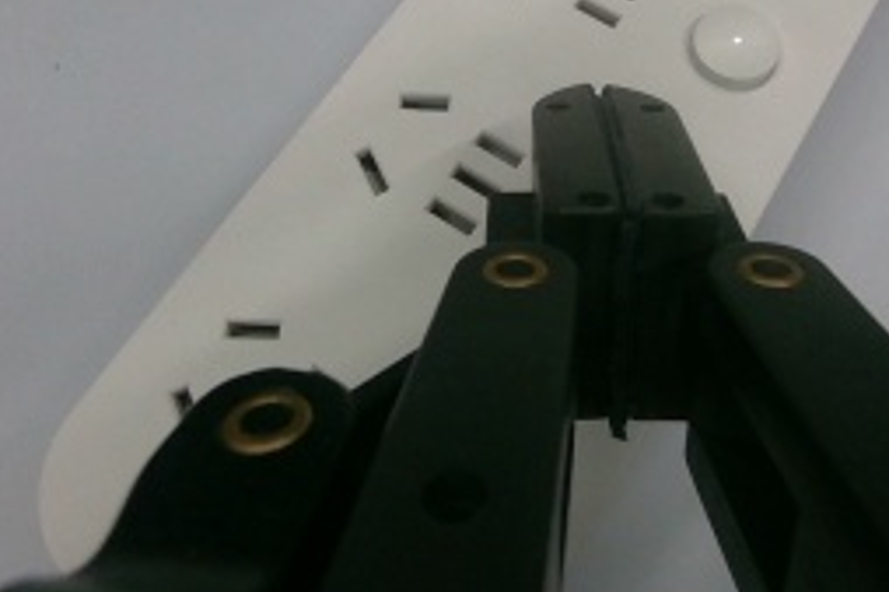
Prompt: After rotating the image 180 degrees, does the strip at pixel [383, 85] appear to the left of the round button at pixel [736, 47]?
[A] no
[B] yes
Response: A

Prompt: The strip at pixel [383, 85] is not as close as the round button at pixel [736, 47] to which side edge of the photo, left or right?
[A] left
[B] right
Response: B

